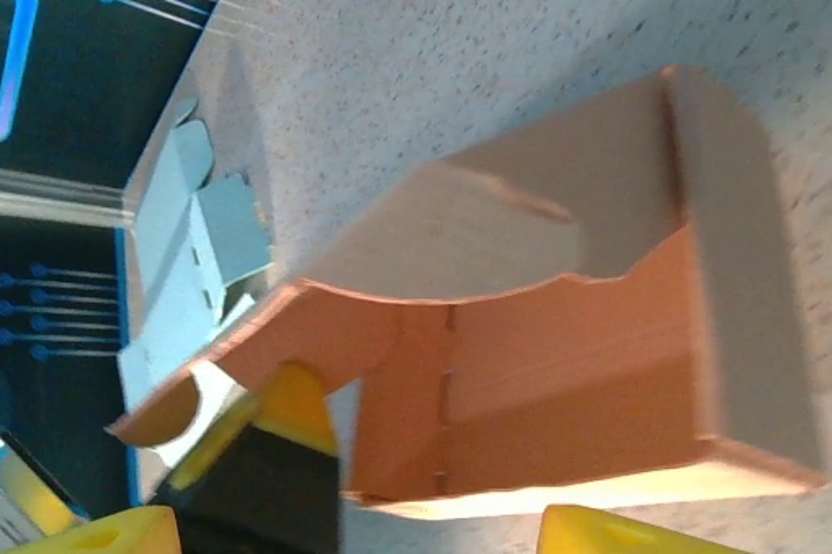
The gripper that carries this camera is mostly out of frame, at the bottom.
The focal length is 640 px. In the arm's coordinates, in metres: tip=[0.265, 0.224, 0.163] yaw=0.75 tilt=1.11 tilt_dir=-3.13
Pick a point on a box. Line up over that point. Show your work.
Box: at (563, 319)
Where the gripper would land: (818, 484)
Gap right in the image ≈ -0.064 m
Gap up in the image ≈ 0.054 m
Image right, in the arm's axes = (cos(yaw), sin(yaw)) = (cos(0.75), sin(0.75)) = (0.732, 0.682)
Image up, in the arm's axes = (-sin(yaw), cos(yaw)) = (-0.682, 0.732)
Move = gap right × image right + gap up × image up = -0.064 × (0.732, 0.682) + 0.054 × (-0.682, 0.732) = (-0.084, -0.004) m
Goal = tip + move = (0.265, 0.224) + (-0.084, -0.004) = (0.181, 0.220) m
Length of the move = √((-0.084)² + (-0.004)²) = 0.084 m
Lined up already (within 0.02 m)? 0.084 ≥ 0.02, so no
